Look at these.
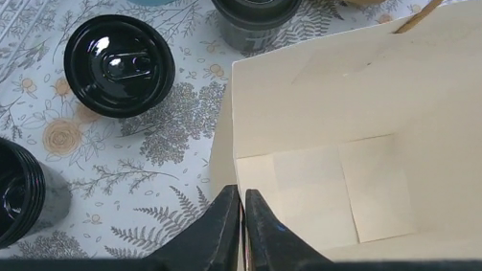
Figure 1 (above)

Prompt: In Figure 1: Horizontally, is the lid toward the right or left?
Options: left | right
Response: left

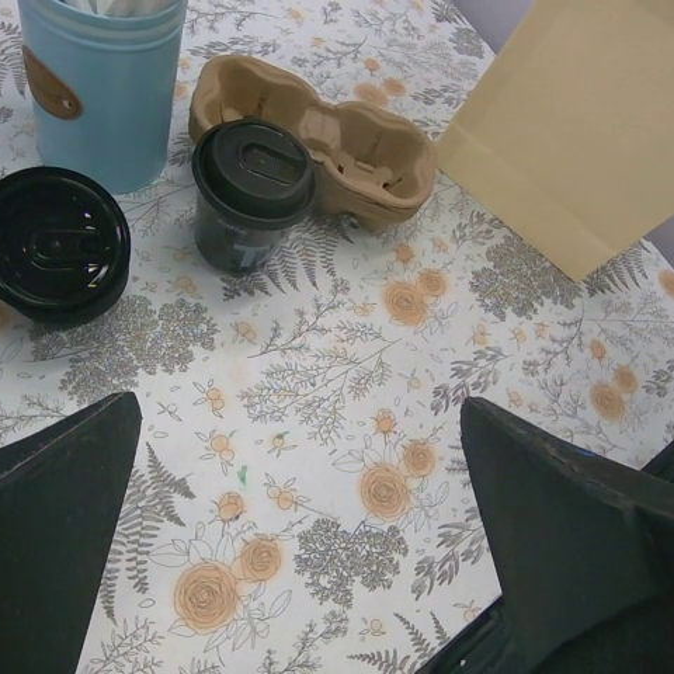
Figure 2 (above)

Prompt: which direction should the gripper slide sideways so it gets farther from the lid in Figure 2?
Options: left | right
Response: right

